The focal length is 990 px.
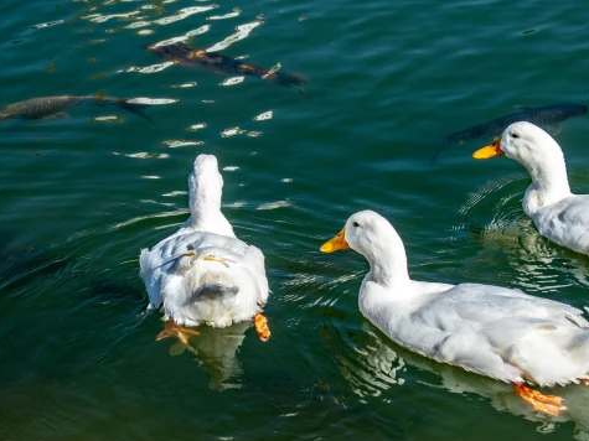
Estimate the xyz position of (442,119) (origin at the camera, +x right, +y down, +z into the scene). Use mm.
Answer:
(1641, -1125, 10958)

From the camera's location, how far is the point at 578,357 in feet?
21.7

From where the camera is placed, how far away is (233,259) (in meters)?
7.86

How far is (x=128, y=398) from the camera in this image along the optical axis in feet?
23.8

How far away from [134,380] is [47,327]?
1.12 metres

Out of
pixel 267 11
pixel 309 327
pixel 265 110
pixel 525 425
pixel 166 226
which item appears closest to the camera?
pixel 525 425

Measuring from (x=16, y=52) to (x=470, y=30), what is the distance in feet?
19.3

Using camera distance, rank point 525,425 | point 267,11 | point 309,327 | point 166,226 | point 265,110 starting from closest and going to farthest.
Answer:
point 525,425
point 309,327
point 166,226
point 265,110
point 267,11

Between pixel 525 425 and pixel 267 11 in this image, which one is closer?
pixel 525 425

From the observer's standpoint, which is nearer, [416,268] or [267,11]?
[416,268]

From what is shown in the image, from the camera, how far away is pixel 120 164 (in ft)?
34.9

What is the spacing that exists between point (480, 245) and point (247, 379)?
2771mm

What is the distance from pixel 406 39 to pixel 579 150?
3175 millimetres

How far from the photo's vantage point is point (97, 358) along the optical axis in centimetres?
771

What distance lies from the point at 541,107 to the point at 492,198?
1.69m

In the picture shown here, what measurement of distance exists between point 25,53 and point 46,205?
390 cm

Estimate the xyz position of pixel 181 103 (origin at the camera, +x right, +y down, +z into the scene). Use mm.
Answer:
(-1321, -1377, 11812)

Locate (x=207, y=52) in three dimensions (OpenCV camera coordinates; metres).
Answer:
(-1.08, -2.10, 12.54)

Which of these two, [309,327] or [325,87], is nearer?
[309,327]

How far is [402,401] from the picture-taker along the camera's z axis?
6.90 m

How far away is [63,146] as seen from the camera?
1105 centimetres

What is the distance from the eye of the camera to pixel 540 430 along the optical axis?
6504 mm

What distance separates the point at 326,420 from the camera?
6.70 meters
